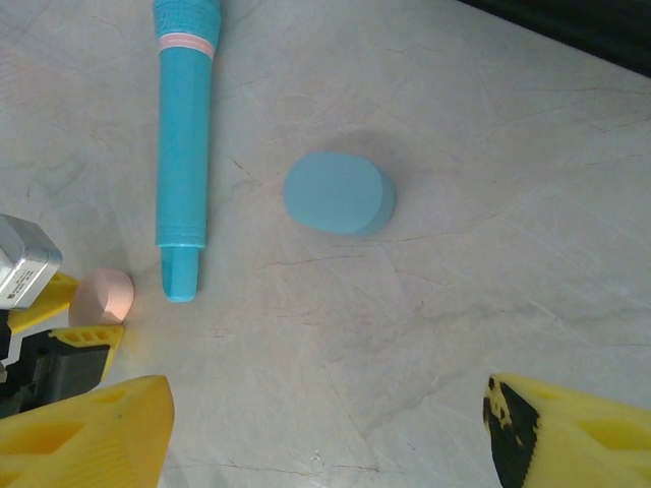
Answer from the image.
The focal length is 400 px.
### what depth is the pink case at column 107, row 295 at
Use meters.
Around 0.298 m

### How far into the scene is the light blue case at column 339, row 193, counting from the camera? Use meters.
Around 0.203 m

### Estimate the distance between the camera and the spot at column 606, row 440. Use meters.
Around 0.070 m

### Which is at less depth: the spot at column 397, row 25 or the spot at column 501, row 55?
The spot at column 501, row 55

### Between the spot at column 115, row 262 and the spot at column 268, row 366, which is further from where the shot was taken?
The spot at column 115, row 262

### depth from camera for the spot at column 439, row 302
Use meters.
Around 0.196 m

